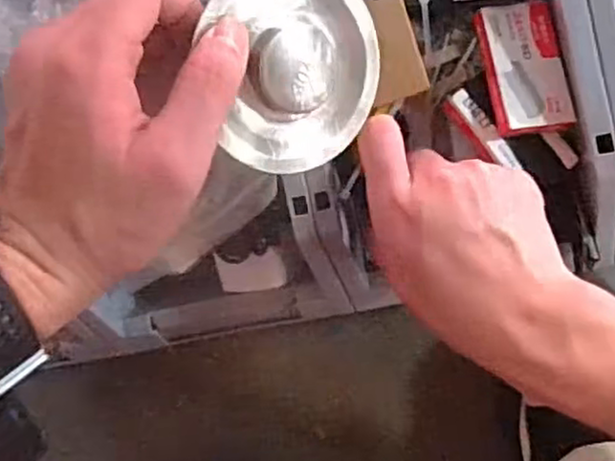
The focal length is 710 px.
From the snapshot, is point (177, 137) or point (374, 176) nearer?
point (177, 137)

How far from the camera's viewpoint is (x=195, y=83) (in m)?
0.241

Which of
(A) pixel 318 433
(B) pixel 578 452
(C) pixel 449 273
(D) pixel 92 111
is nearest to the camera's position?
(D) pixel 92 111

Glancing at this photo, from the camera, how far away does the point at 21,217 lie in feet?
0.830

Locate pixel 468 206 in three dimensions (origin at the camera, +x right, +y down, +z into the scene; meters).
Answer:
(0.076, -0.012, 0.332)

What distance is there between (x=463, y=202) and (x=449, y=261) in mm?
29

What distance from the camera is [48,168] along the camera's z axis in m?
0.243

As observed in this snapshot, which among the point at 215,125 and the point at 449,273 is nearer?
the point at 215,125

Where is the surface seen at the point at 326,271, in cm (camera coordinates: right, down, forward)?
(1.1, 2.2, 40.2)

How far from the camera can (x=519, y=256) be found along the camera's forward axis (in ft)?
1.066

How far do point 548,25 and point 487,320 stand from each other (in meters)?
0.162

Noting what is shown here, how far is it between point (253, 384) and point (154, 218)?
285mm

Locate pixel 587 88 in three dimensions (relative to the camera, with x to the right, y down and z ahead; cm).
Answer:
(14.0, -7.1, 34.4)

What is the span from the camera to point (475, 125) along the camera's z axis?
368 mm

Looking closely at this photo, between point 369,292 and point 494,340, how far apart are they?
0.121m

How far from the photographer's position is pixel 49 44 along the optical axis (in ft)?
0.772

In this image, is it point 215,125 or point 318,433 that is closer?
point 215,125

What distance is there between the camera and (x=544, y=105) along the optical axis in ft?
1.165

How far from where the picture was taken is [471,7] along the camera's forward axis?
0.371m

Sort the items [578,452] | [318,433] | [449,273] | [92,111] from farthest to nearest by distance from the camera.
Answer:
1. [318,433]
2. [578,452]
3. [449,273]
4. [92,111]

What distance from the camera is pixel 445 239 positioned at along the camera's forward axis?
32.9 cm

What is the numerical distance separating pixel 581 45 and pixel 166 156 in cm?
22.0

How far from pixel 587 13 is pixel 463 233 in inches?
4.93
